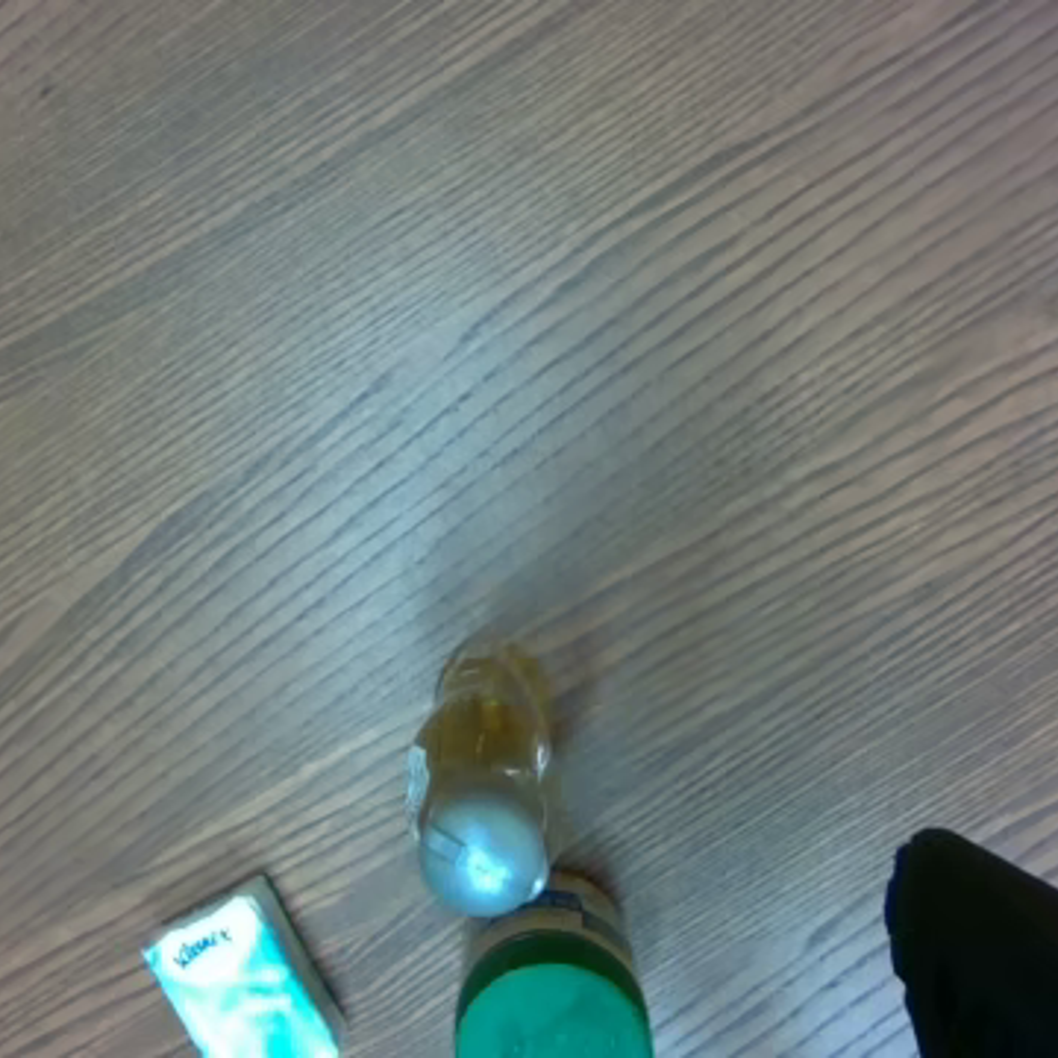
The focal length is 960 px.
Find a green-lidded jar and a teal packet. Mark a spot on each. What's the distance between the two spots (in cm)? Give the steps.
Green-lidded jar: at (551, 1003), depth ~ 30.8 cm
Teal packet: at (230, 965), depth ~ 37.7 cm
Gap in the image plane ~ 12.0 cm
Depth gap = 37.7 - 30.8 = 6.9 cm
Straight-line distance = sqrt(gap in the image plane**2 + depth gap**2) = sqrt(12.0**2 + 6.9**2) = 13.8 cm
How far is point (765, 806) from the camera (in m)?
0.384
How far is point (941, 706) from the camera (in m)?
0.377
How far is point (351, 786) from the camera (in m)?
0.397
